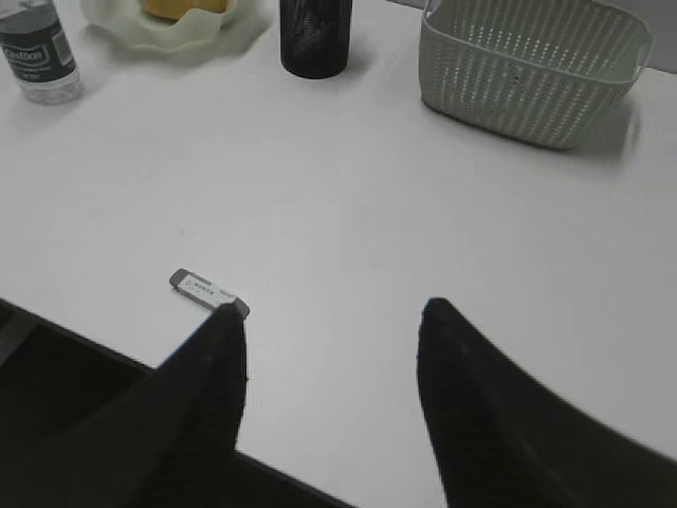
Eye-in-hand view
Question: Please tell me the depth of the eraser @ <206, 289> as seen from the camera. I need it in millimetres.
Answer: ~380mm.

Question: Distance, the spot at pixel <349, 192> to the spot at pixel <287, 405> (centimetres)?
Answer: ~19.7cm.

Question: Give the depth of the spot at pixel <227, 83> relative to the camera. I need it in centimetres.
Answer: ~54.9cm.

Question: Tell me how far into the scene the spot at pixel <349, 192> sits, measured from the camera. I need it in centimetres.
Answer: ~46.1cm.

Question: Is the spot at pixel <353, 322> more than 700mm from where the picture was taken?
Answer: Nope.

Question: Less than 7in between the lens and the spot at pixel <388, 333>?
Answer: Nope.

